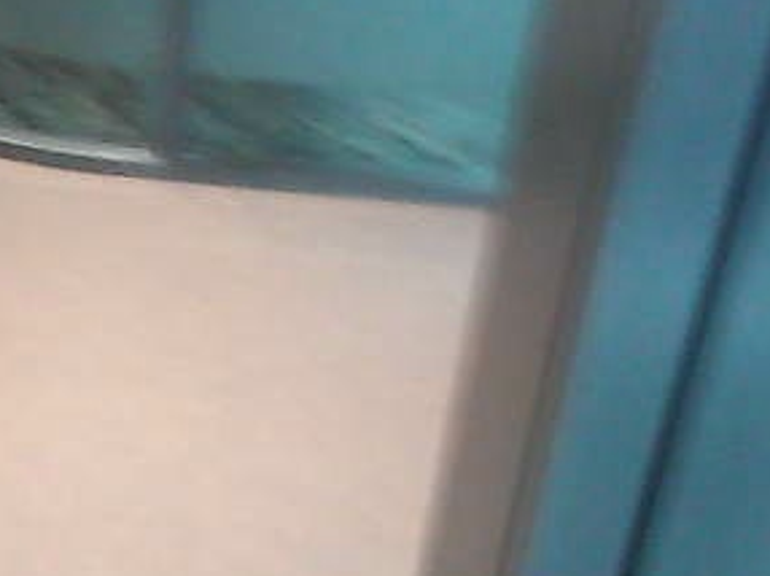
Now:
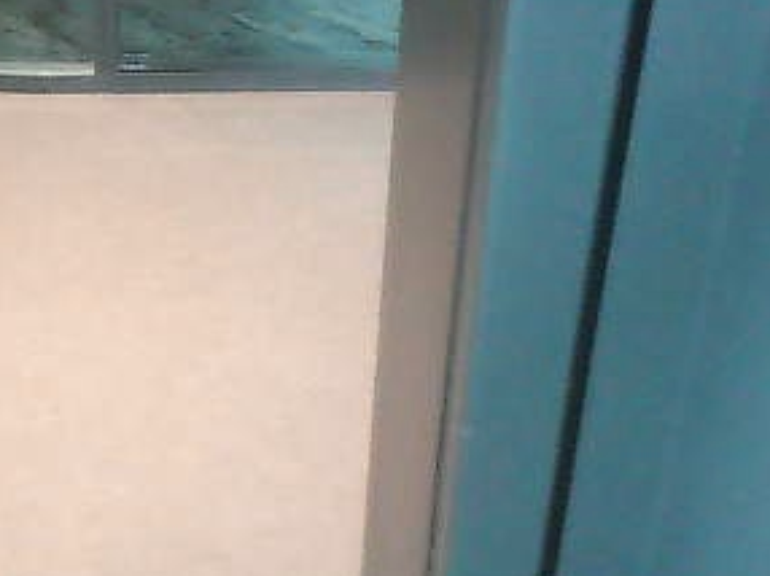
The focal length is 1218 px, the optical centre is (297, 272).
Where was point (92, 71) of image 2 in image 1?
[155, 157]
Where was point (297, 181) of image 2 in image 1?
[341, 287]
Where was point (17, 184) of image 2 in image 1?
[69, 262]
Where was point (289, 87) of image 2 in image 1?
[342, 191]
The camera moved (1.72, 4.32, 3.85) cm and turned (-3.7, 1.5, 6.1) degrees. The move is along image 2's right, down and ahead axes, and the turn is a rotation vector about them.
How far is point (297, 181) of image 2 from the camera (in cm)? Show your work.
Same point in image 1: (341, 287)
Lens distortion: small
With the camera's turn undone = (341, 287) rotated by (3.7, -1.5, -6.1) degrees = (306, 205)
Disparity in y = 205 - 181 = 24 px
Pixels from centre = 205 - 272 = -67 px
Depth = (focal length · move down - pixels from centre · move ahead) / disparity = (1218 · 4.32 - (-67) · 3.85) / 24 = (5261.76 - (-257.95)) / 24 = 5519.71 / 24 = 230.0 cm
